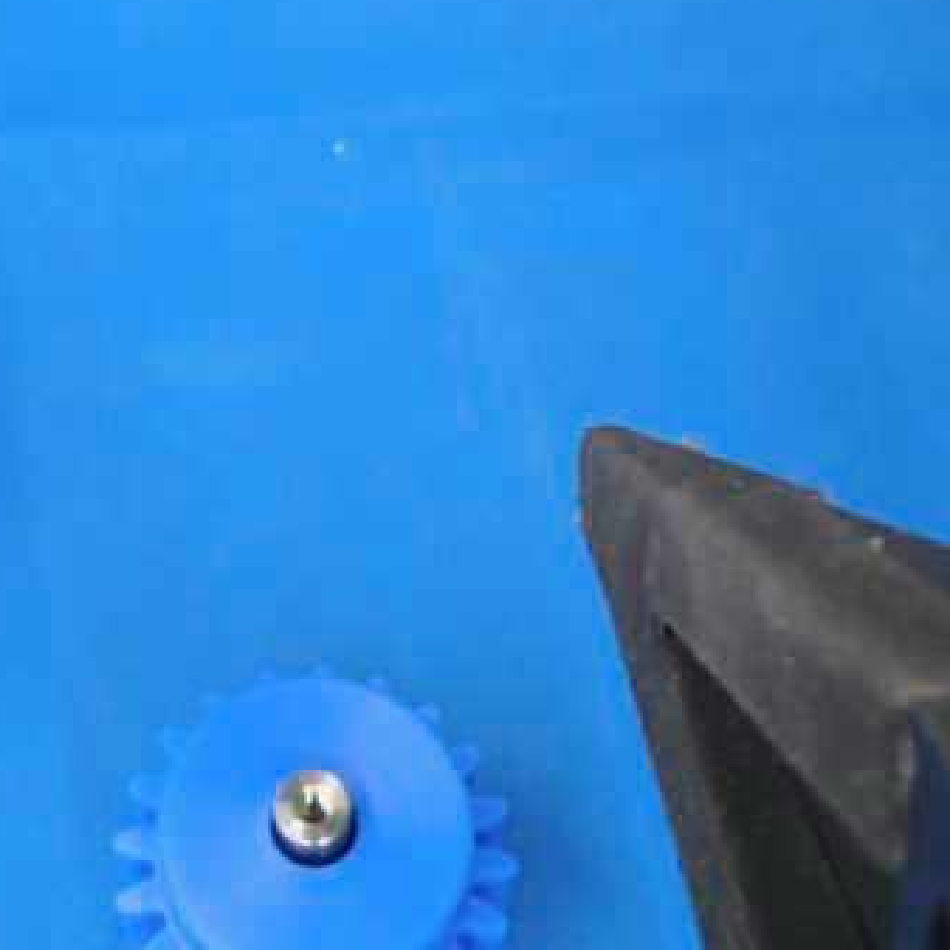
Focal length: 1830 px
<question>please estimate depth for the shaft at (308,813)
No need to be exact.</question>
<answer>Its depth is about 28 cm.</answer>
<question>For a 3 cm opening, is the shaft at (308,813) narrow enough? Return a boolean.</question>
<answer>True</answer>
